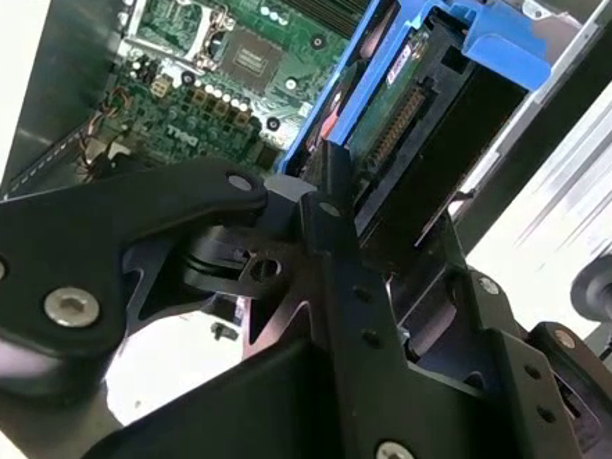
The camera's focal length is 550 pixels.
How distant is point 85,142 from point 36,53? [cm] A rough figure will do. About 16 cm
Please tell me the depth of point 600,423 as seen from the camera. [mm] About 99 mm
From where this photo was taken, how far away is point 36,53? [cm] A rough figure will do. About 29 cm
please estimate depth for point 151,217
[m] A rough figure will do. About 0.09 m
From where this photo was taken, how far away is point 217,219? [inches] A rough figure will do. About 4 in
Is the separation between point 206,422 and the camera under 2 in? No
